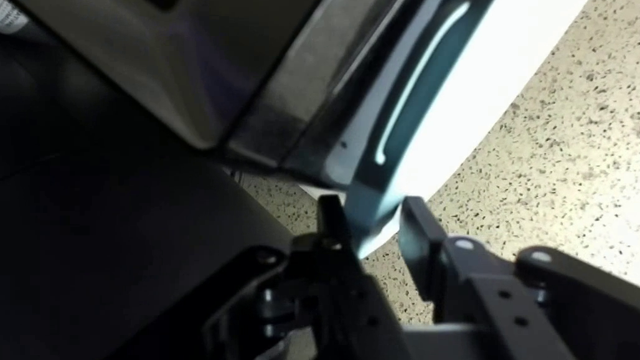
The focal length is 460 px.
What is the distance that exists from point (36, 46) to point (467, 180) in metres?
0.344

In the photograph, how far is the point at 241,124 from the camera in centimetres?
8.3

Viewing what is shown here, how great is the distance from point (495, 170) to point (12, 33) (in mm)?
371

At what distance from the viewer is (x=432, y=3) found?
0.355 feet

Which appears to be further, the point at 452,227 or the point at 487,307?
the point at 452,227

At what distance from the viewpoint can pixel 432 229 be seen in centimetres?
14.7

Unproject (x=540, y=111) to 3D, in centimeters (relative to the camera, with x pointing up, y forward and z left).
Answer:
(5.7, 39.5, -18.3)

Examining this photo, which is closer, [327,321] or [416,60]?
[327,321]

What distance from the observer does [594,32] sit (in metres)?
0.389

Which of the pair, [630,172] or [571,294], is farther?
[630,172]

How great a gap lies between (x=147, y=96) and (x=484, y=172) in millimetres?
362

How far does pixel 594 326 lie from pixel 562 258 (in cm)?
1.8

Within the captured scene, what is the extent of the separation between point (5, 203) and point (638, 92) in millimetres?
437

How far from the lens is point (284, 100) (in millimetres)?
88

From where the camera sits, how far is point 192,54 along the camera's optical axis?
7.9cm

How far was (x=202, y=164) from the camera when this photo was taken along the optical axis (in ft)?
0.934

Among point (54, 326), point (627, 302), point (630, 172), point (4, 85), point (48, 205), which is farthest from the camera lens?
point (630, 172)

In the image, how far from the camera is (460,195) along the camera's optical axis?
1.329 feet

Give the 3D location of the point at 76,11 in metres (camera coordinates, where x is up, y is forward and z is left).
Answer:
(0.033, 0.088, 0.048)

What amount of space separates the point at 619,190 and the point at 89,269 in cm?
38.1

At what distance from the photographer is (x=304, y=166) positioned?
119mm

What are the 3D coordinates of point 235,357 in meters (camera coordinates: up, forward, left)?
(-0.042, 0.107, 0.020)

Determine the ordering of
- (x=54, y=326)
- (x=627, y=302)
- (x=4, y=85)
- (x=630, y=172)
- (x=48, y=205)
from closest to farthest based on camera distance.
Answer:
(x=627, y=302) → (x=54, y=326) → (x=48, y=205) → (x=4, y=85) → (x=630, y=172)
